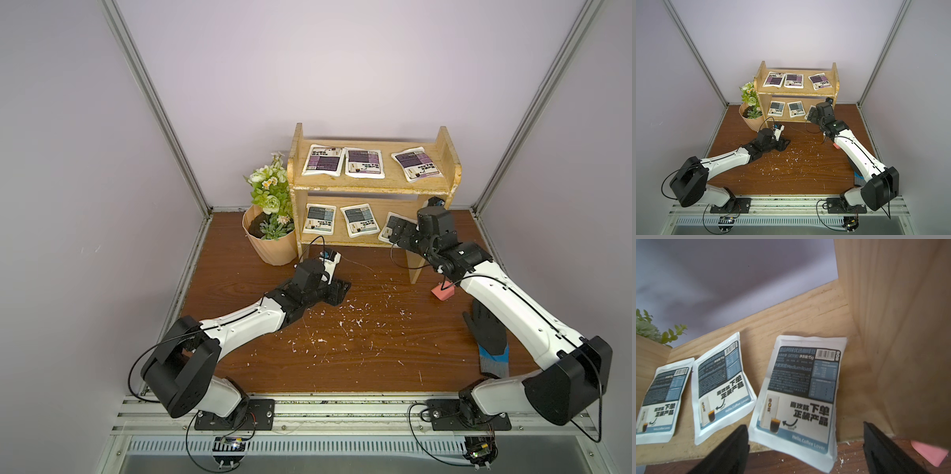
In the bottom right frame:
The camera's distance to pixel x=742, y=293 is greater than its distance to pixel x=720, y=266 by five centimetres.
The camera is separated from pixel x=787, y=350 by seventeen centimetres.
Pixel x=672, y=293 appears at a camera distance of thirty-seven centimetres.
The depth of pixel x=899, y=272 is five centimetres.
